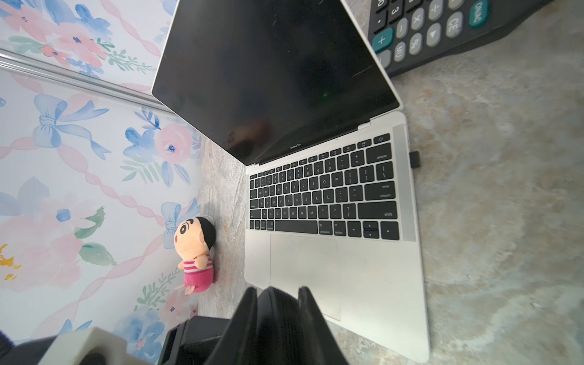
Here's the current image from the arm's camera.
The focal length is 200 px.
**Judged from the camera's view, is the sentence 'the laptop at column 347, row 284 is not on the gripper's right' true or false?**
False.

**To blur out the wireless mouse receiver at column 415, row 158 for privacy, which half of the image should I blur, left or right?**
Right.

